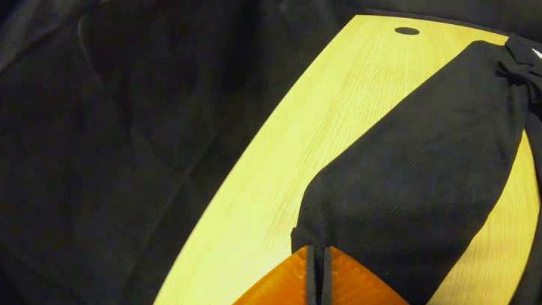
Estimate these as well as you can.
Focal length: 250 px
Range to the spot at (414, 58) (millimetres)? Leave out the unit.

285

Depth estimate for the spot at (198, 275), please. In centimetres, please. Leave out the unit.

15.0

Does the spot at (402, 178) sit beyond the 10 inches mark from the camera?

No

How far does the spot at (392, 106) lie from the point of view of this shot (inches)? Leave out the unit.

8.7

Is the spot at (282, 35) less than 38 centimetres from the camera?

No

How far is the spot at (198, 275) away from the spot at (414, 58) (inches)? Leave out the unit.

15.6

